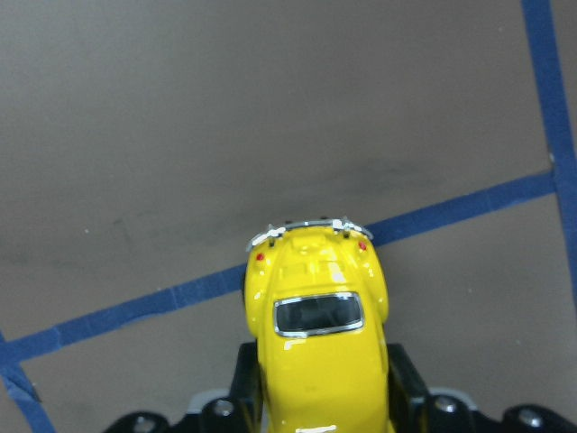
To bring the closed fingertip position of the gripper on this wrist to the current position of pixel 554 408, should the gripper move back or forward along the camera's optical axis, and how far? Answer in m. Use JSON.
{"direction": "forward", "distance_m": 0.028}

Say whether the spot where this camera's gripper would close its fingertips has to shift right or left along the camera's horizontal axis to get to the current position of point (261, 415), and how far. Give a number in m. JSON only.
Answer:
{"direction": "left", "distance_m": 0.019}

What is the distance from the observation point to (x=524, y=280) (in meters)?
0.173

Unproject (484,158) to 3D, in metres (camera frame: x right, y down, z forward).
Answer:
(0.074, -0.021, 0.161)

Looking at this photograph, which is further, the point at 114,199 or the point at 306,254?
the point at 114,199

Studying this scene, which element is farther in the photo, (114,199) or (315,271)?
(114,199)

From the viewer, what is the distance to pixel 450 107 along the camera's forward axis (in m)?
0.156

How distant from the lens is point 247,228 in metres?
0.164

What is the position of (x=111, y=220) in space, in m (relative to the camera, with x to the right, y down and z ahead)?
(-0.071, 0.003, 0.161)

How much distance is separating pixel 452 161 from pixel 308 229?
0.212 ft

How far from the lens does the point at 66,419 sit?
180 millimetres

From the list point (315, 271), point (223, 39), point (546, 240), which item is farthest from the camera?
point (546, 240)

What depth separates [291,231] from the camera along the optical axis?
0.464ft

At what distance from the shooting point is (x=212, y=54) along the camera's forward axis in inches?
5.88

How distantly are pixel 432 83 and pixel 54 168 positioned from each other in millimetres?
145

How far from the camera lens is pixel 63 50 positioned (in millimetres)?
147

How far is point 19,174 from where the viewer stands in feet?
0.513

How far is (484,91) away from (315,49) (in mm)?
65

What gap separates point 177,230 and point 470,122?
0.393 ft

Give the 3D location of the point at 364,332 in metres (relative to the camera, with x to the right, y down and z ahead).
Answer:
(0.020, 0.034, 0.120)

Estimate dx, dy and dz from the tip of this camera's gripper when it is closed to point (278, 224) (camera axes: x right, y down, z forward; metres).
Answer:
(-0.017, -0.056, 0.004)

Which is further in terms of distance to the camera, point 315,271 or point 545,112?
point 545,112

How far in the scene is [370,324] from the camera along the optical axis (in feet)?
0.399

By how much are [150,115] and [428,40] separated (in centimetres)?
10.5

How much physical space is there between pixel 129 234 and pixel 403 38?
127mm

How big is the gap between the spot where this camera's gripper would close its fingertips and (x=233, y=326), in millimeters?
41

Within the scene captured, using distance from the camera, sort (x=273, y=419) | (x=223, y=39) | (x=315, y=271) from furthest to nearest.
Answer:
(x=223, y=39)
(x=315, y=271)
(x=273, y=419)
